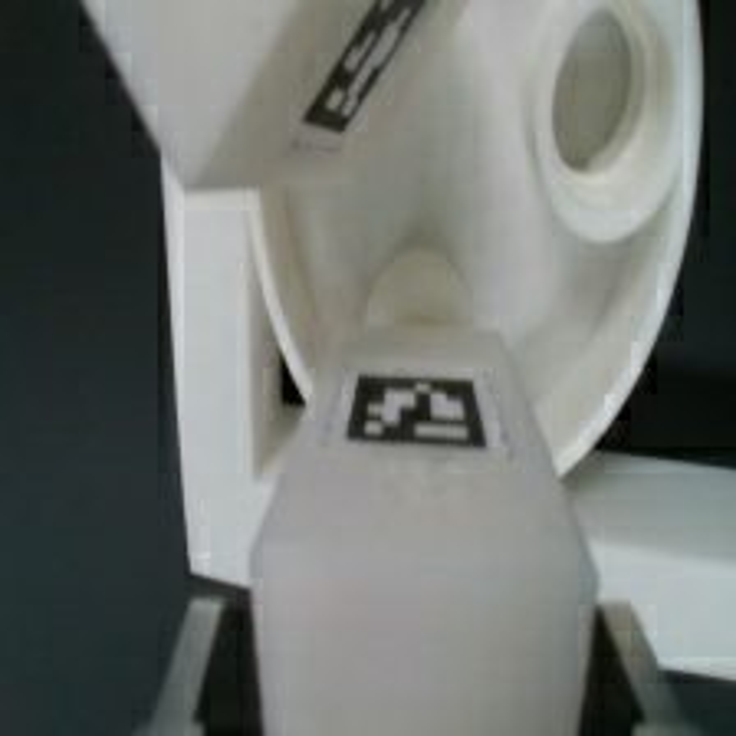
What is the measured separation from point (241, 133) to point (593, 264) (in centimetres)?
10.8

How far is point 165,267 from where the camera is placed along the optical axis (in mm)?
162

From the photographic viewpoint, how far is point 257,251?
127 mm

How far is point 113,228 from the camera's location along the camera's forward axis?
0.161 meters

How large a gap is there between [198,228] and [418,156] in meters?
0.058

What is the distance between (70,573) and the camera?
0.630ft

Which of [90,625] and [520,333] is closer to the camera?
[520,333]

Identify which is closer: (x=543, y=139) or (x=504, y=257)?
(x=543, y=139)

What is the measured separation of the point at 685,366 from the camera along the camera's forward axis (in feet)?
0.501

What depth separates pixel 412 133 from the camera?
0.139 meters

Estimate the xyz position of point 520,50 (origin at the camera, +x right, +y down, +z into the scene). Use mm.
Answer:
(38, -45, 133)

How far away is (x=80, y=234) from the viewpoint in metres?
0.163

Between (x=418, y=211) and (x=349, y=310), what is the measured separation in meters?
0.026

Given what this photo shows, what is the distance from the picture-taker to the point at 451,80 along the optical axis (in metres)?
0.136

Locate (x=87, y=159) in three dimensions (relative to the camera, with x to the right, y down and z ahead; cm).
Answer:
(-8.6, -3.4, 15.7)

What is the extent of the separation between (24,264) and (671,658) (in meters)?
0.203

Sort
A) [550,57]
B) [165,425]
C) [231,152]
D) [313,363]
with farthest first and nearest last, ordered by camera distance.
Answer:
[165,425], [313,363], [550,57], [231,152]

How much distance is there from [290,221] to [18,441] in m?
0.115

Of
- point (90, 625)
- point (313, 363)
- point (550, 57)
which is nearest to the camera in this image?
point (550, 57)

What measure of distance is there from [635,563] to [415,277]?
2.82 inches

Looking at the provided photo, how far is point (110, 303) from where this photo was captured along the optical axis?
0.546ft

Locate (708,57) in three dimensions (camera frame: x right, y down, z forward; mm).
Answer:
(87, -45, 135)
